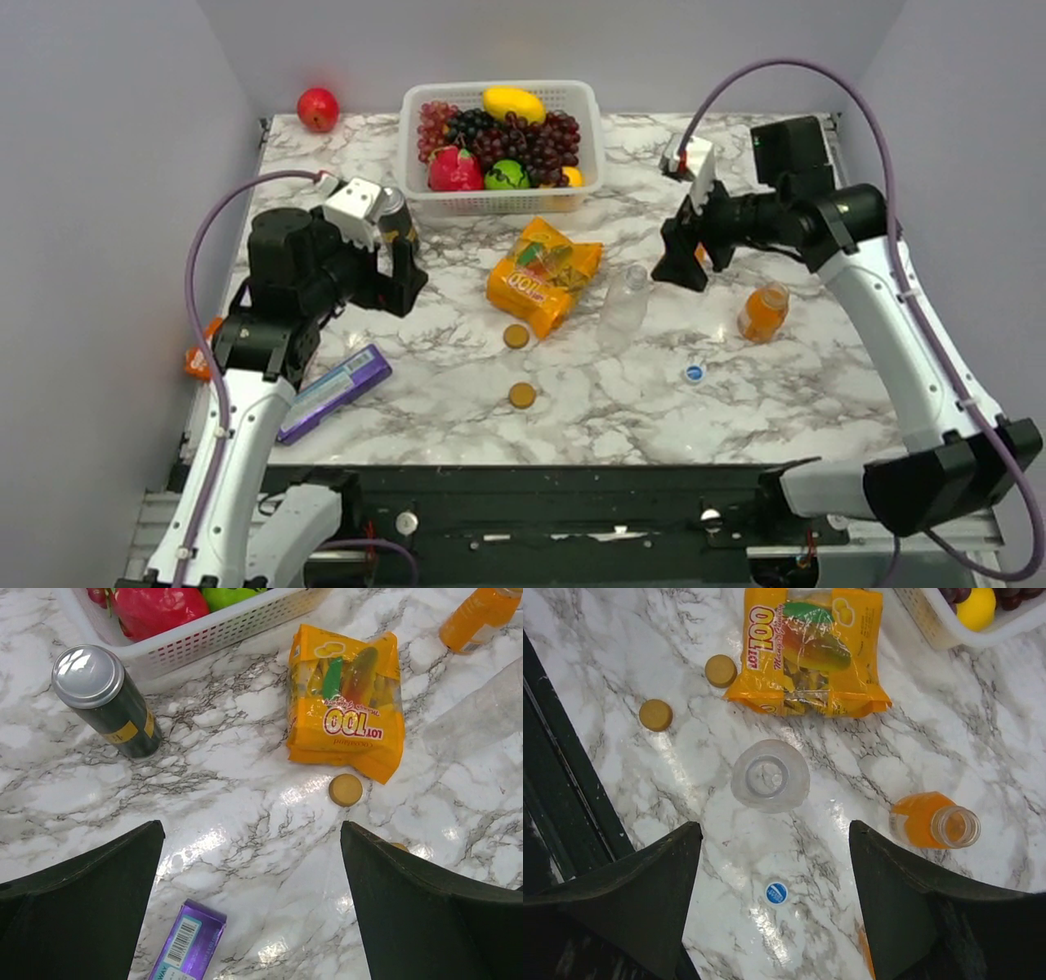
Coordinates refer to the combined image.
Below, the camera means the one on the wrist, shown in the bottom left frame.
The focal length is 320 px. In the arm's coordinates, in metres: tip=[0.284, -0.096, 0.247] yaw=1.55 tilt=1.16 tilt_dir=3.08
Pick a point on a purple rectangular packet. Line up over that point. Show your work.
Purple rectangular packet: pixel (184, 947)
Spot straight below the gripper: (240, 860)
Offset right in the image ≈ -0.053 m
Offset up in the image ≈ -0.086 m
Image right, in the arm's axes = (cos(yaw), sin(yaw)) = (cos(1.55), sin(1.55)) = (0.021, 1.000)
Image up, in the arm's axes = (-sin(yaw), cos(yaw)) = (-1.000, 0.021)
Move = offset right × image right + offset up × image up = -0.053 × (0.021, 1.000) + (-0.086) × (-1.000, 0.021) = (0.085, -0.055) m
New position = tip + move = (0.284, -0.096) + (0.085, -0.055) = (0.369, -0.151) m
Length of the move = √(0.085² + (-0.055)²) = 0.101 m
Lined up before the move (within 0.02 m)? 0.101 ≥ 0.02, so no
